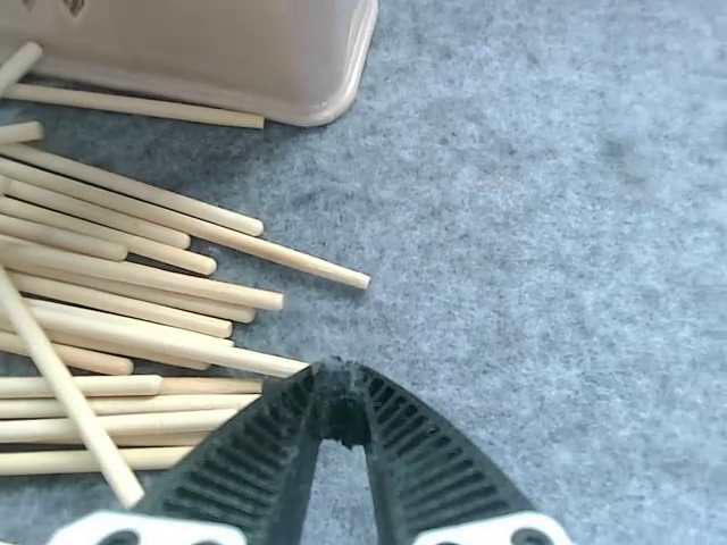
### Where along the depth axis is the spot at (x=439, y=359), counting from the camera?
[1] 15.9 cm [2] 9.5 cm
[1]

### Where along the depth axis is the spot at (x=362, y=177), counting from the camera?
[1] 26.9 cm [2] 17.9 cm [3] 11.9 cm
[2]

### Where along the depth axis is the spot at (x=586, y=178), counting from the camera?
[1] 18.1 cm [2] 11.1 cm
[1]

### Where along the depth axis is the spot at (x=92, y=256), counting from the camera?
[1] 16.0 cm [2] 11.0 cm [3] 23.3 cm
[1]

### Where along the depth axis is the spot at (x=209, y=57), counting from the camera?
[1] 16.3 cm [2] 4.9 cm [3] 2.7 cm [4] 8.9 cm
[1]

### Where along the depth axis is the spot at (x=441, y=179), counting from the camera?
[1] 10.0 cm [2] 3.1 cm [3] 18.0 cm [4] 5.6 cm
[3]

